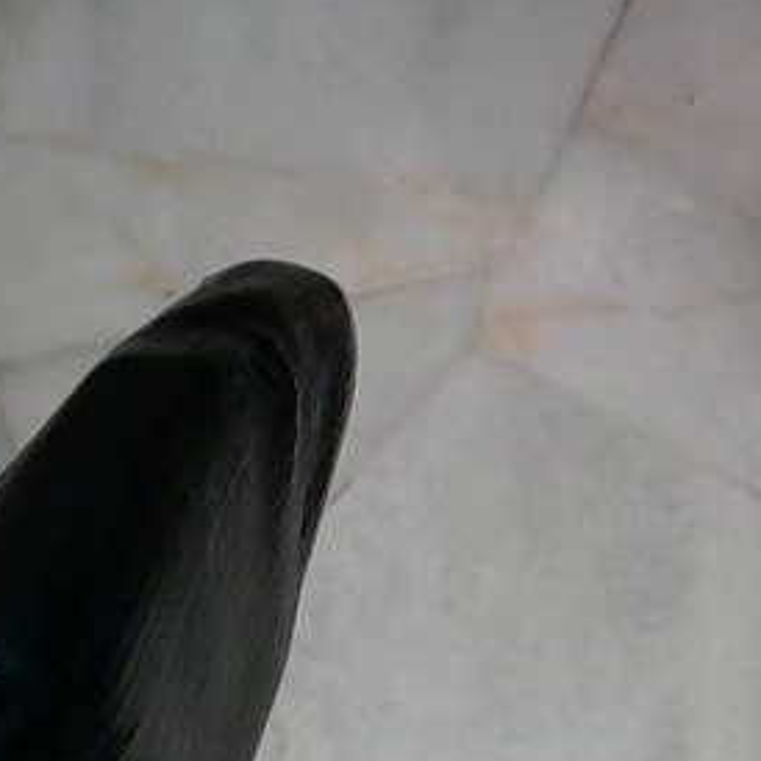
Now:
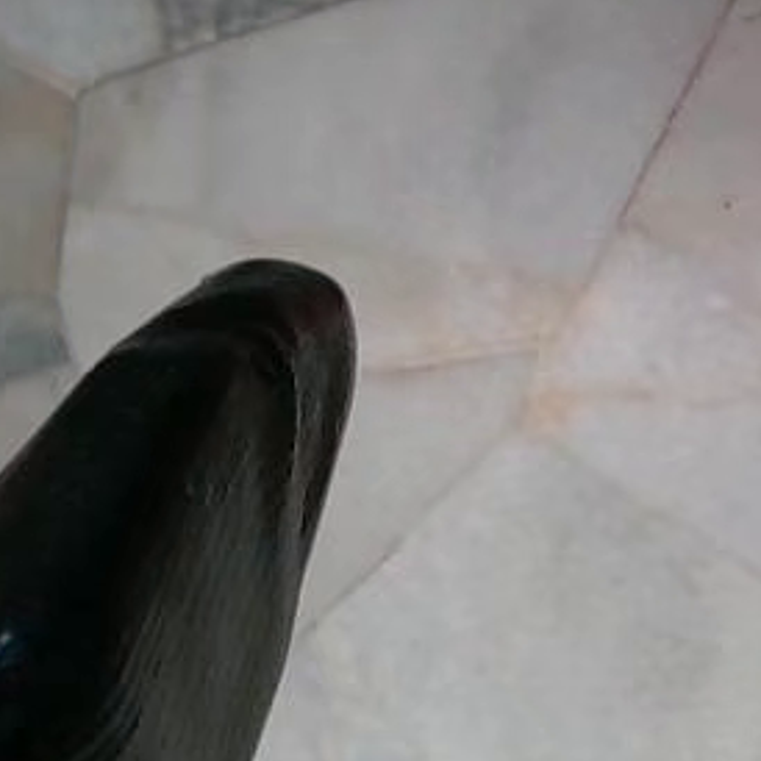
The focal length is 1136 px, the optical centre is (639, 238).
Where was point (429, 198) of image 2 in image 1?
[359, 107]
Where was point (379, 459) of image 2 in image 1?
hidden
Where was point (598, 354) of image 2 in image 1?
[557, 266]
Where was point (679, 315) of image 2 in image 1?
[642, 219]
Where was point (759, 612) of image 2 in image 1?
[740, 522]
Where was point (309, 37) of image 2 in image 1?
out of view
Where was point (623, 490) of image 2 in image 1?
[591, 407]
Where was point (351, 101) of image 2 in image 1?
[262, 2]
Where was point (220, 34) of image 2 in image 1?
out of view
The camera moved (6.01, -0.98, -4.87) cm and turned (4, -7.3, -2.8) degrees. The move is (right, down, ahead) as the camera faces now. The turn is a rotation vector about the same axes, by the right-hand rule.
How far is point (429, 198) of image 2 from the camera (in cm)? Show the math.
Same point in image 1: (359, 107)
Lens distortion: small
With the camera's turn undone = (359, 107) rotated by (-4, 7.3, 2.8) degrees = (514, 179)
Shift in x = 514 - 429 = 85 px
Pixels from centre = 514 - 639 = -125 px
Depth = (focal length * move right - pixels from centre * move ahead) / shift = (1136 * 6.01 - (-125) * (-4.87)) / 85 = (6827.36 - 608.75) / 85 = 6218.61 / 85 = 73.2 cm
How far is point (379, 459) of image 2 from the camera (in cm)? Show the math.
Same point in image 1: hidden, so can't triangulate
Depth by eye: about 74.8 cm
